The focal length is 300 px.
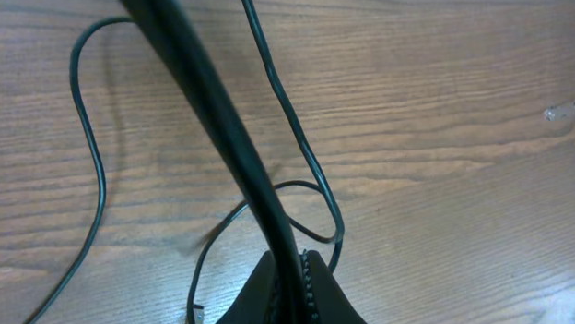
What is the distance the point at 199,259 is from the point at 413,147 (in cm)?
24.3

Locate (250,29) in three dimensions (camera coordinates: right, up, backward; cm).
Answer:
(-3.6, 12.8, -28.9)

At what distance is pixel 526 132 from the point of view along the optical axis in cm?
36.4

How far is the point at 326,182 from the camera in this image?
0.29m

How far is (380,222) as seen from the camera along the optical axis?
0.30m

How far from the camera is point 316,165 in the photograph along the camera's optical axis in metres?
0.29

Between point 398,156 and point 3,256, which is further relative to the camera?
point 398,156

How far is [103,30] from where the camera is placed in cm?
25.6

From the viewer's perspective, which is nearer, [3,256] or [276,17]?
[3,256]

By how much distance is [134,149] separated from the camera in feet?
0.83

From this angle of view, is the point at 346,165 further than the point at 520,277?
No

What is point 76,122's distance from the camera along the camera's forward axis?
0.804ft

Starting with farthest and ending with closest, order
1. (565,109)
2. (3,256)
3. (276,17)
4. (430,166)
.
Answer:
(565,109), (430,166), (276,17), (3,256)

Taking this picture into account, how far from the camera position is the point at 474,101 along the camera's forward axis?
1.142 feet

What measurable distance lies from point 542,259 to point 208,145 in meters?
0.41

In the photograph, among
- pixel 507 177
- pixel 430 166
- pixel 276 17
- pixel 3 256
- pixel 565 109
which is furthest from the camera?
pixel 565 109

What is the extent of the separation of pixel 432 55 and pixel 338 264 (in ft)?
0.83

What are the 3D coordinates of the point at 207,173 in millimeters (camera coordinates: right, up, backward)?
(-70, -10, -267)

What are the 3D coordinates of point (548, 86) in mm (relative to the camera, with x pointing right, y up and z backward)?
(340, 98, -380)

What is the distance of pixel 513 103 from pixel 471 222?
0.530 ft

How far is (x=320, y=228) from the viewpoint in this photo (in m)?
0.29

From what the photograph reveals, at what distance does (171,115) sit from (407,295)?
0.951 feet

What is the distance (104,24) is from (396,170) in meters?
0.30
